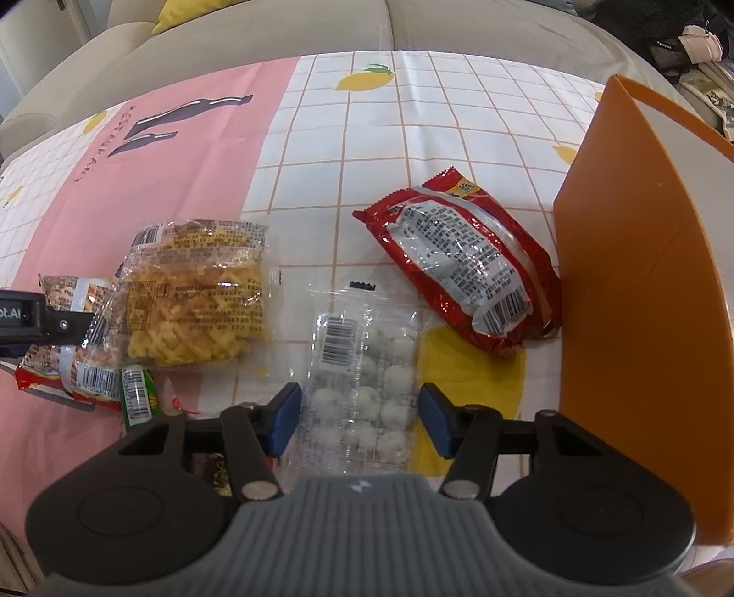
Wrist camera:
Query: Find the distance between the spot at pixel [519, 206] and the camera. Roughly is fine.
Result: 0.22 m
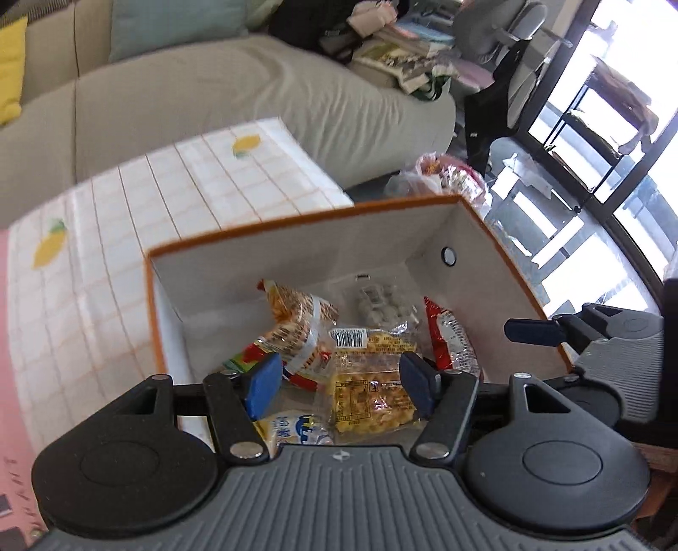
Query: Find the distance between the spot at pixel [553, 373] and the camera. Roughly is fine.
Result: 0.24 m
